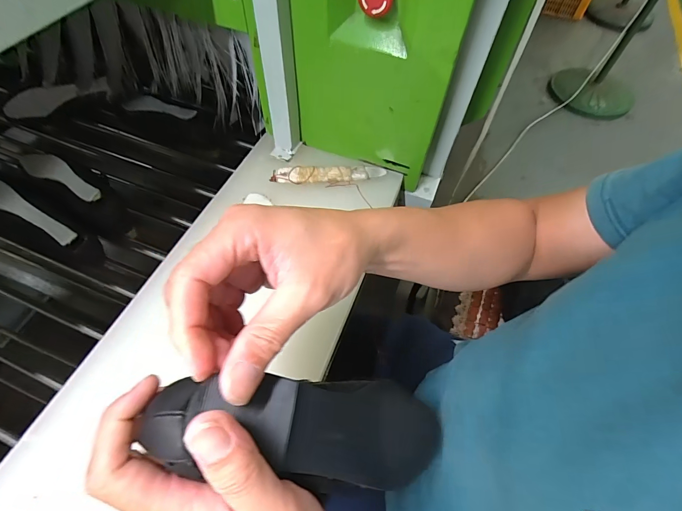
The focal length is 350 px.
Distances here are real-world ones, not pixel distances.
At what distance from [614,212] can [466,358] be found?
0.18m

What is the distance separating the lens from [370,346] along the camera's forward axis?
0.56m

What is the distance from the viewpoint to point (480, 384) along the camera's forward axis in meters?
0.30

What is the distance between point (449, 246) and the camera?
285mm

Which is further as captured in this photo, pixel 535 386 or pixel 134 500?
pixel 535 386

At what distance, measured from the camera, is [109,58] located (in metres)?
0.56

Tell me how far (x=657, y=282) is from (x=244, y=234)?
248 millimetres

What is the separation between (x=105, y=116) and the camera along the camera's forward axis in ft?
2.04

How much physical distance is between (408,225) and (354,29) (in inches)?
10.85

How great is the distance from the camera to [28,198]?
48.5 cm

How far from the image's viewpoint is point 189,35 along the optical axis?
50.3 centimetres

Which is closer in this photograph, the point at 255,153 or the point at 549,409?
the point at 549,409

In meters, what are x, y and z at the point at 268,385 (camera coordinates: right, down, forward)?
(-0.041, 0.074, 0.199)

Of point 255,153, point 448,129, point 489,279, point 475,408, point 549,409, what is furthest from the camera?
point 255,153

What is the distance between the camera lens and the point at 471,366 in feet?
1.05

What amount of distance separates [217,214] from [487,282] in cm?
35.4

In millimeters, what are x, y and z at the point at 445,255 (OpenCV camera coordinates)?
(88, 0, 291)

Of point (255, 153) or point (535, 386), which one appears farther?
point (255, 153)

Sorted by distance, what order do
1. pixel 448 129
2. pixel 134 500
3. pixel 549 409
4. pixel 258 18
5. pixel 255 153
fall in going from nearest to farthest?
pixel 134 500, pixel 549 409, pixel 258 18, pixel 448 129, pixel 255 153

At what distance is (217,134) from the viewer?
58.5cm

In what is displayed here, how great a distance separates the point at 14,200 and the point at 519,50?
0.72 metres

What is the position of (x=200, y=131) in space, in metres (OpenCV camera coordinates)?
(-0.233, -0.206, 0.581)

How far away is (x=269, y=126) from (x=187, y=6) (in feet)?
0.59
